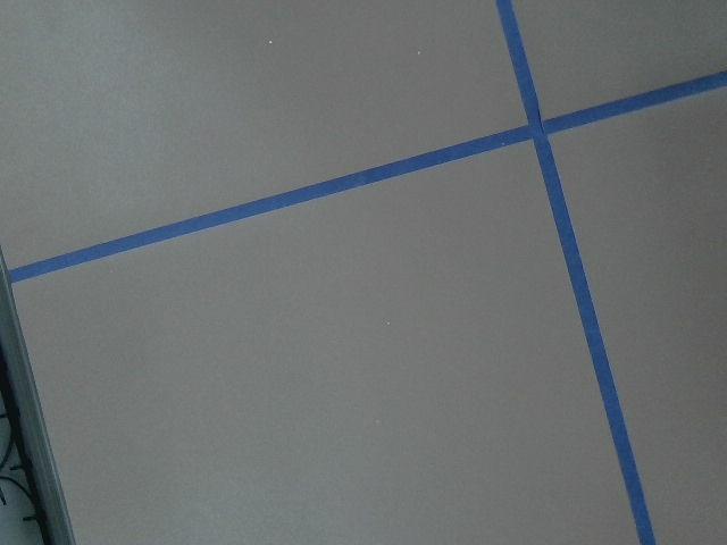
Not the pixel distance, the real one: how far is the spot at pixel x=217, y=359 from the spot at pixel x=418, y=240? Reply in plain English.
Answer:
Roughly 17 centimetres.
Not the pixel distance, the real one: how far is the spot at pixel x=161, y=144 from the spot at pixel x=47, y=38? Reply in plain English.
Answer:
Roughly 12 centimetres.
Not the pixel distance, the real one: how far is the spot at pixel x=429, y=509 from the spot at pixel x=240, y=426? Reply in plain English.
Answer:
Roughly 15 centimetres.
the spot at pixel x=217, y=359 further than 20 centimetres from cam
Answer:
yes
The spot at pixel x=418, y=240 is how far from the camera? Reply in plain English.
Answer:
It's about 36 centimetres away.
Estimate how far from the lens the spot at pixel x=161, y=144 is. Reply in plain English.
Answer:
I'd estimate 38 centimetres.
